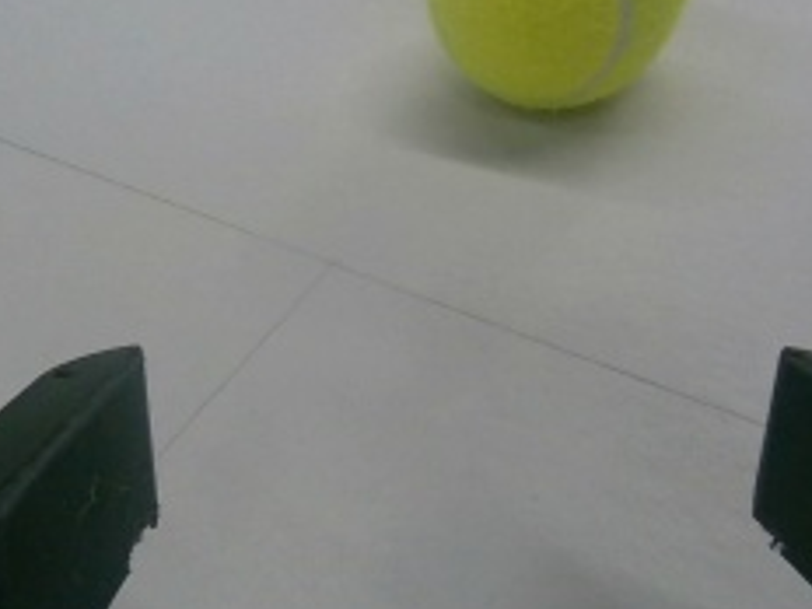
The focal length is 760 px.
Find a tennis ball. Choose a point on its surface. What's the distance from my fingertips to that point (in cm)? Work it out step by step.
Where the fingertips would meet: pixel (443, 393), depth: about 11.2 cm
Tennis ball: pixel (558, 1), depth: about 17.3 cm
Forward = object depth - fingertip depth = 17.3 - 11.2 = 6.1 cm
Right of the fingertips: about 3.1 cm
Down from the fingertips: about -8.6 cm
Total distance = sqrt(forward^2 + right^2 + down^2) = sqrt(6.1^2 + 3.1^2 + (-8.6)^2) = 11.0 cm
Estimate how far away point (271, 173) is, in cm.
21.2
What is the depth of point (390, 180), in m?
0.20
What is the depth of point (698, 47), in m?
0.23
